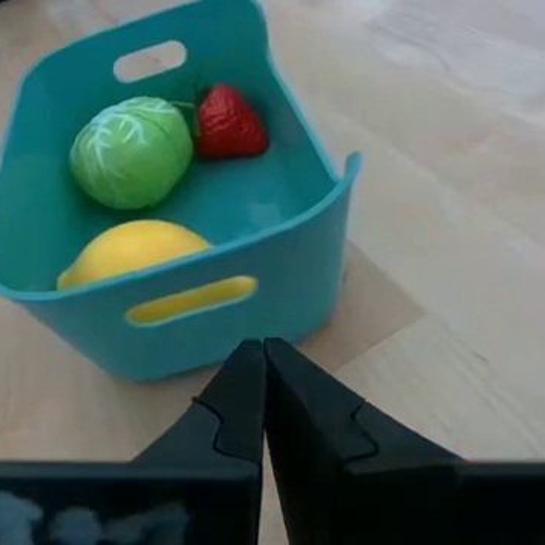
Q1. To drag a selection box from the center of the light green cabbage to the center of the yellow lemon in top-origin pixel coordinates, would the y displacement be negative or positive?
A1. positive

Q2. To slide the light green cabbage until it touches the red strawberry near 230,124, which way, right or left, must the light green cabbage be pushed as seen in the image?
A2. right

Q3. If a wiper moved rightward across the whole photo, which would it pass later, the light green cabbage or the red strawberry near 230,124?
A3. the red strawberry

